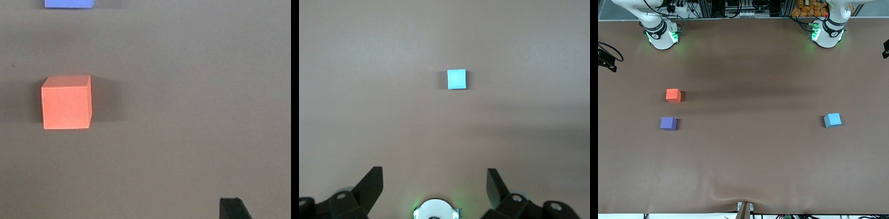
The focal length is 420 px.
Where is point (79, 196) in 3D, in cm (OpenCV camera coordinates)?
(-10.5, 13.5, 68.4)

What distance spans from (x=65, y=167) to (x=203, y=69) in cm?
26.1

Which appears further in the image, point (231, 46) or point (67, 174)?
point (67, 174)

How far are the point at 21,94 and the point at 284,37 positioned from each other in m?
0.392

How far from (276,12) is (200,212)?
33.0cm

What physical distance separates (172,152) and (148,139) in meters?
0.043

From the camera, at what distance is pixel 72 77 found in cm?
61.0

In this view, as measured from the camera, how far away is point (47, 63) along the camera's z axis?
1.998 feet

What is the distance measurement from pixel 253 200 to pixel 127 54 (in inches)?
12.09

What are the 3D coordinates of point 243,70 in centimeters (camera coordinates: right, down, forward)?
(14.2, -5.8, 62.5)

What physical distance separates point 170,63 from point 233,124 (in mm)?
136

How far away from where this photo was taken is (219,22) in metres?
0.599

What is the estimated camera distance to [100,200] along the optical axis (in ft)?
2.258

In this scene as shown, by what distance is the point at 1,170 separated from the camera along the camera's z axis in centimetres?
66.4

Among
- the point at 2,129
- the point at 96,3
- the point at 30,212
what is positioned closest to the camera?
the point at 96,3

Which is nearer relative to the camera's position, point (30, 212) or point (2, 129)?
point (2, 129)

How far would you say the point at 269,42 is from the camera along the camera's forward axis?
2.009ft

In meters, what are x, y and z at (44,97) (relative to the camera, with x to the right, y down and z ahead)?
(-0.136, -0.016, 0.567)

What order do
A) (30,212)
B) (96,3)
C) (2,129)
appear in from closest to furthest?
(96,3) → (2,129) → (30,212)

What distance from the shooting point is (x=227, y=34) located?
606 mm

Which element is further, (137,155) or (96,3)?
(137,155)

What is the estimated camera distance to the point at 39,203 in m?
0.686

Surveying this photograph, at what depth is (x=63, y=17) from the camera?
0.587 metres
